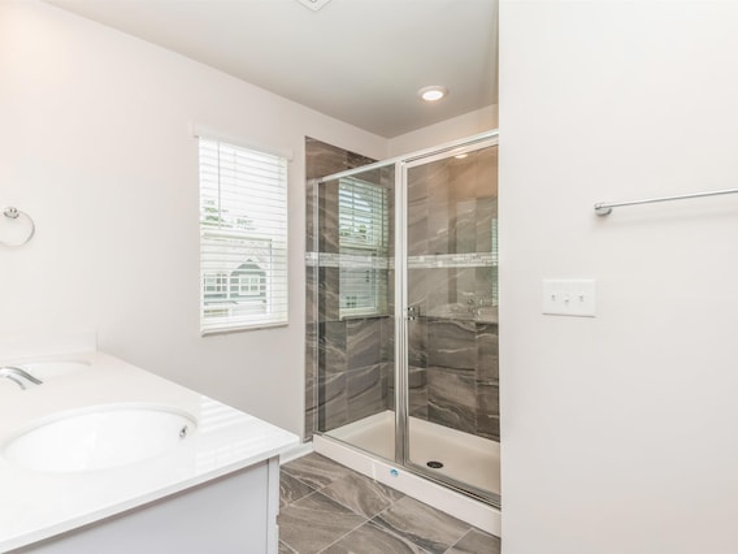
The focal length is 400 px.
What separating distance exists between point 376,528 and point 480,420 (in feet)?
3.75

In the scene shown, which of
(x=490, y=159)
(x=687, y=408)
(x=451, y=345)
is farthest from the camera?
(x=451, y=345)

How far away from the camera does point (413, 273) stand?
2647 millimetres

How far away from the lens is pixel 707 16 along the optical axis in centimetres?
118

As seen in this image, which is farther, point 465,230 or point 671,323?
point 465,230

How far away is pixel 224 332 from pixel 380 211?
1.30 m

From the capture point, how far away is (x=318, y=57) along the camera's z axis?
2133mm

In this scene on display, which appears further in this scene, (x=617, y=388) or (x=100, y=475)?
(x=617, y=388)

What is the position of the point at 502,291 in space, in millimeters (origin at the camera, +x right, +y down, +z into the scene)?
(520, 59, 1595)

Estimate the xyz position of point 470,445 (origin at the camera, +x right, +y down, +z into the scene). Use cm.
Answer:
(68, 113, 271)

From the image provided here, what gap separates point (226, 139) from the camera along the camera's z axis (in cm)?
226

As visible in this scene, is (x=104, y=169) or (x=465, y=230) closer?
(x=104, y=169)

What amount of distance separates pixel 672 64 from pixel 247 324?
2.20 metres

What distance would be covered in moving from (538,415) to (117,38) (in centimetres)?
248

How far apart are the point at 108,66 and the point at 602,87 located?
2.08 m

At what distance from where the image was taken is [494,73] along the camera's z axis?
2321 millimetres

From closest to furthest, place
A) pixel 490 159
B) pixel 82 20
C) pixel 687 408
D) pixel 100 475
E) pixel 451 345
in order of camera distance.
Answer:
pixel 100 475 → pixel 687 408 → pixel 82 20 → pixel 490 159 → pixel 451 345

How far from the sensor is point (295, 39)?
1.97 metres

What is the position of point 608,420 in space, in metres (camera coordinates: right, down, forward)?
(0.78, 0.47, 1.35)

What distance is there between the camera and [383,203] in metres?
2.74

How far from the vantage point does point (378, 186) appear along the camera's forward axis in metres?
2.76

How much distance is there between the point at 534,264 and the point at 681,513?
2.81ft

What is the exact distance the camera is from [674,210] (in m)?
1.24
